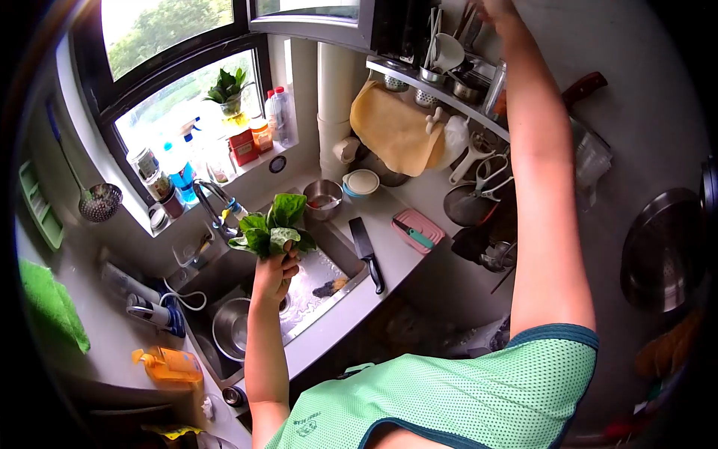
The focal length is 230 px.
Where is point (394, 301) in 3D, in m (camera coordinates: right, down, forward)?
(0.182, 0.564, 1.420)

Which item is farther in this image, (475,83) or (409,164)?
(409,164)

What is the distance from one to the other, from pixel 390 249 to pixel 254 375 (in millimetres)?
575

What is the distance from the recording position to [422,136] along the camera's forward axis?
0.48 meters

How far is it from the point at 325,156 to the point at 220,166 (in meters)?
0.37

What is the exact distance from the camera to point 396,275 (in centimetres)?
71.4

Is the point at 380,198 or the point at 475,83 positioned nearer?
the point at 475,83

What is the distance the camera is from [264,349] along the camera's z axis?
293 millimetres

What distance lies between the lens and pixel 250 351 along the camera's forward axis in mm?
291

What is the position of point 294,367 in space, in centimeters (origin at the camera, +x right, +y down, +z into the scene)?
(-20.0, 41.7, 51.0)

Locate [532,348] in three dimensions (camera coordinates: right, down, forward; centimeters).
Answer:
(13.1, 10.6, 12.4)

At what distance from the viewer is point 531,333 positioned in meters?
0.14

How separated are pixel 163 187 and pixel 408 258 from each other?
83.2cm

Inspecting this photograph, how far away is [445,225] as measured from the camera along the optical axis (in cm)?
83.1

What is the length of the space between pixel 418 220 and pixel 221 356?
36.87 inches

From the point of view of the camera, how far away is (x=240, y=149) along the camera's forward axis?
27.45 inches

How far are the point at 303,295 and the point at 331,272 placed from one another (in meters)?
0.15

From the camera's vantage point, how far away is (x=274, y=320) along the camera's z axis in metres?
0.32

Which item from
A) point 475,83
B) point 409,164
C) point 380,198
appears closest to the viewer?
point 475,83

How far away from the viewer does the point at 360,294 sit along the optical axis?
659 millimetres

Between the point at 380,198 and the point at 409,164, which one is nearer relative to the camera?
the point at 409,164

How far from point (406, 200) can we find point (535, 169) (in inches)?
27.25

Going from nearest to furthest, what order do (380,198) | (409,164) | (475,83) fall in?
(475,83)
(409,164)
(380,198)
